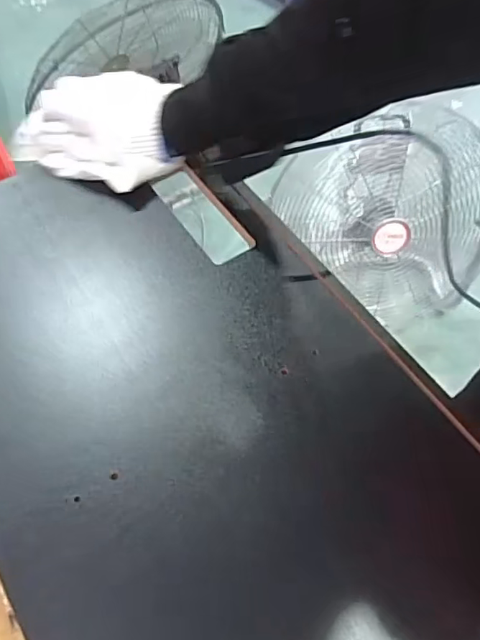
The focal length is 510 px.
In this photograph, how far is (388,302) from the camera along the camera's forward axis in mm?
1263

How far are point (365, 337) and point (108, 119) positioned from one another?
325 millimetres

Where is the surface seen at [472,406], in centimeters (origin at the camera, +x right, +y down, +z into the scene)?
(25.4, 10.6, 64.6)

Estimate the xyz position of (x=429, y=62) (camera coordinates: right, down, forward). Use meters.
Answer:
(0.098, -0.144, 0.321)

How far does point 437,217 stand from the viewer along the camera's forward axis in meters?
1.120

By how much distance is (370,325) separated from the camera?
0.458m

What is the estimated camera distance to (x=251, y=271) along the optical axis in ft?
1.534

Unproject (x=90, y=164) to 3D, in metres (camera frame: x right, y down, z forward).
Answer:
(-0.158, -0.152, 0.494)

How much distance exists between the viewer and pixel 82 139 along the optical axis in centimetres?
49.7

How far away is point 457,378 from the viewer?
1.324 meters

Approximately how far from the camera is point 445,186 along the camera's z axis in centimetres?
109.6

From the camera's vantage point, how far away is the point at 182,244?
1.548ft

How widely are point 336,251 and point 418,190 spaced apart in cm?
19.5

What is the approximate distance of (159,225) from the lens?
0.481 metres
